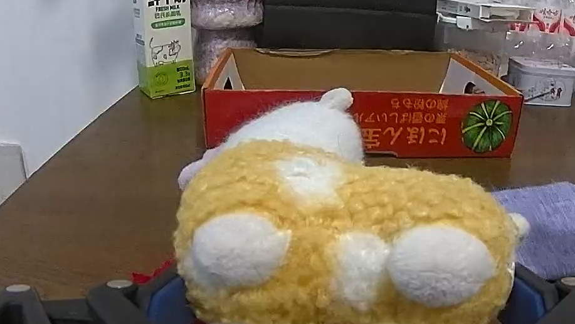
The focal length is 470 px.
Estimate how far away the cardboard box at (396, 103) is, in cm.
47.3
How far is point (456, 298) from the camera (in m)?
0.096
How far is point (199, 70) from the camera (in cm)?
69.1
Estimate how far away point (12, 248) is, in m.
0.281
